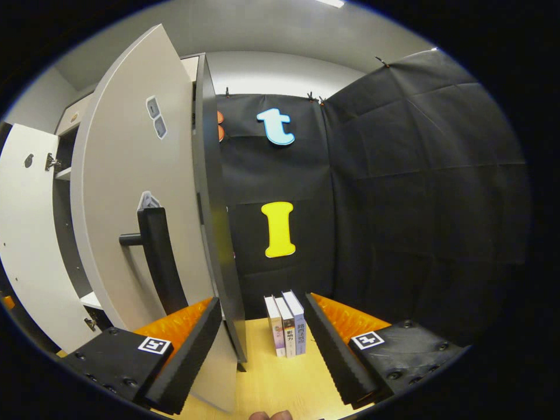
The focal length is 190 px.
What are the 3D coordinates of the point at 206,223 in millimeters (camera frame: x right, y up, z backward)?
(-138, -28, -331)

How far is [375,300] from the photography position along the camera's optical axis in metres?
0.81

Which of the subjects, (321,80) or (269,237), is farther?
(321,80)

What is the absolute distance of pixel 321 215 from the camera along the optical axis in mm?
1071

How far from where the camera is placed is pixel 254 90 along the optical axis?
109.4 cm

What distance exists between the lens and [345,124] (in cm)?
98.0

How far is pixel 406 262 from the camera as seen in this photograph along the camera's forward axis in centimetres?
68.9

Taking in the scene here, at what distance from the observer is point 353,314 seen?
0.316 feet

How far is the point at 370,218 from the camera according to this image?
88.0 cm

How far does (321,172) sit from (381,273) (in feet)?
2.37

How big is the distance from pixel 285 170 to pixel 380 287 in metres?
0.89

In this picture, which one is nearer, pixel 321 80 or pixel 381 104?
pixel 381 104

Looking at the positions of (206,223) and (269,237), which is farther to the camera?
(269,237)

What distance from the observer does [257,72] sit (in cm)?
113.1

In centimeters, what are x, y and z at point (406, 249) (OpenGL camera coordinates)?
(58.2, -19.6, -69.8)

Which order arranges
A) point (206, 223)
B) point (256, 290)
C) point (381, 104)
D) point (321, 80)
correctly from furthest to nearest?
point (321, 80), point (256, 290), point (381, 104), point (206, 223)

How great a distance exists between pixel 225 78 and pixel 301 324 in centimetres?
162.6

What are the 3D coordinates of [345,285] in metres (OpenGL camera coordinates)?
(0.408, -0.510, -1.009)

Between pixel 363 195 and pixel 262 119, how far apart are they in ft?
2.54

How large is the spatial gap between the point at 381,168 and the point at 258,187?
25.50 inches

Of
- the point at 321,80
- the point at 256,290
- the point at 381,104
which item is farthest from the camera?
the point at 321,80

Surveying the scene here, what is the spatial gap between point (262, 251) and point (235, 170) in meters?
0.52

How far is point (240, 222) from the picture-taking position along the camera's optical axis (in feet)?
3.15
